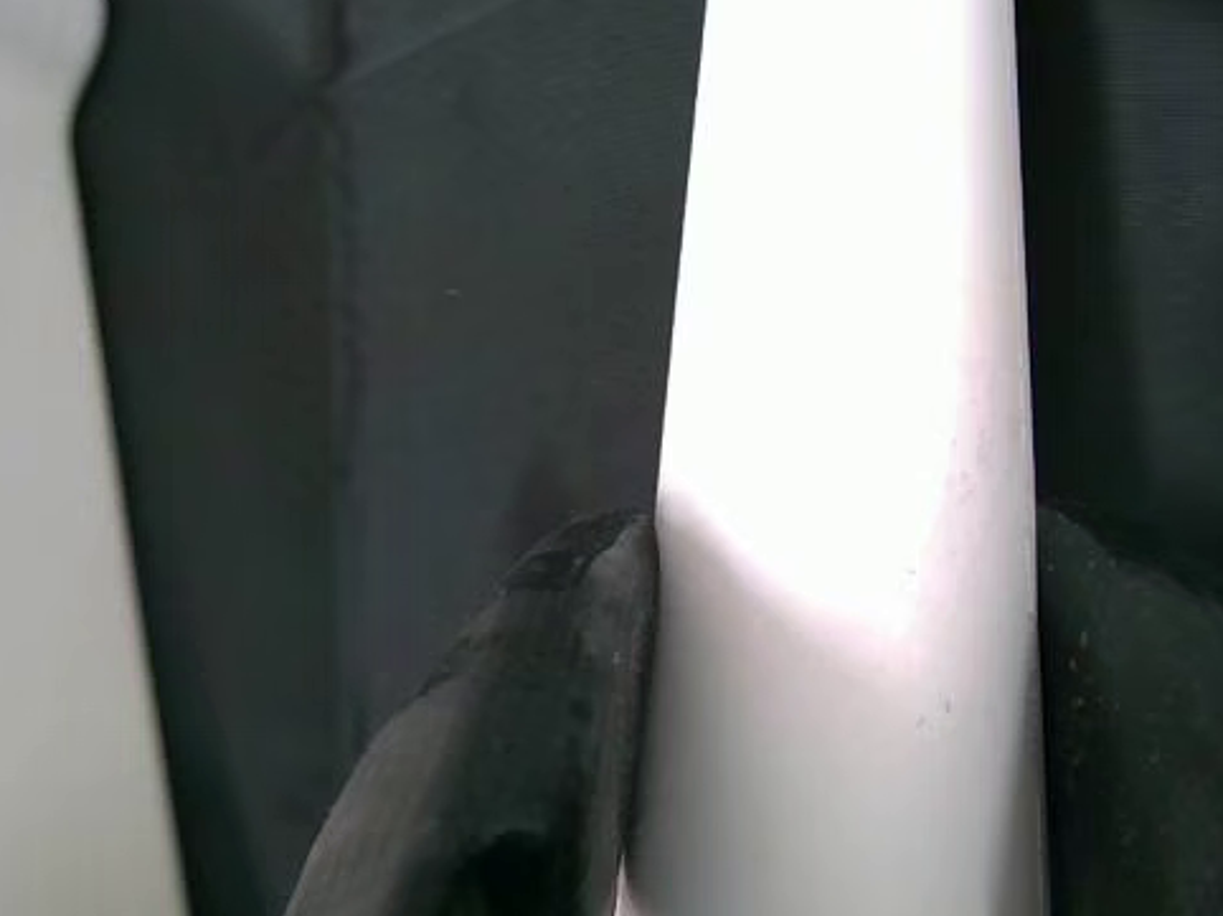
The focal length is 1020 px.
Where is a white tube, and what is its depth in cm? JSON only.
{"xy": [830, 914], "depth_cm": 7.5}
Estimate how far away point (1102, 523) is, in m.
0.086
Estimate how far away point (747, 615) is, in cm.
8.4
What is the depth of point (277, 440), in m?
0.174
